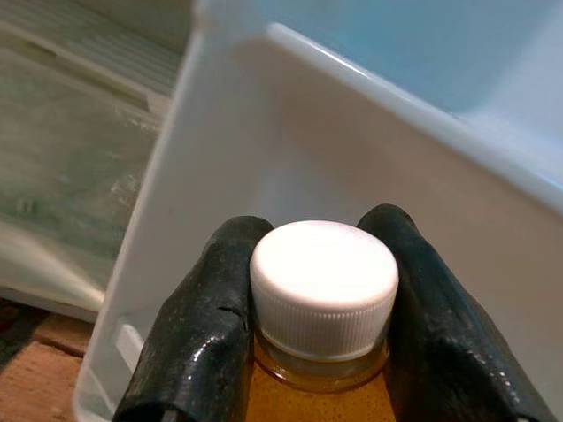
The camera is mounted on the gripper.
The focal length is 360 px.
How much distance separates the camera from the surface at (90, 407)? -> Approx. 260 mm.
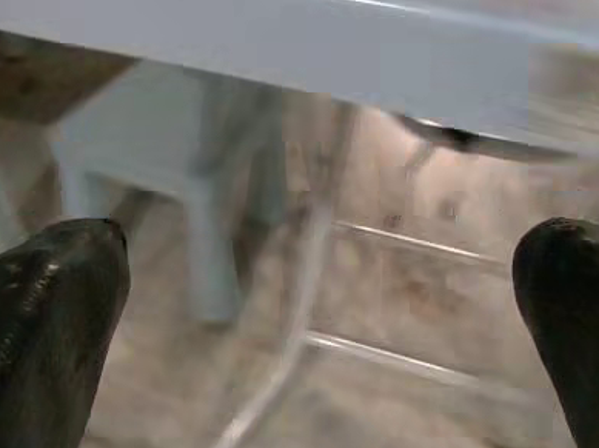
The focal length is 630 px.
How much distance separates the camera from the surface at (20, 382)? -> Approx. 63 mm.
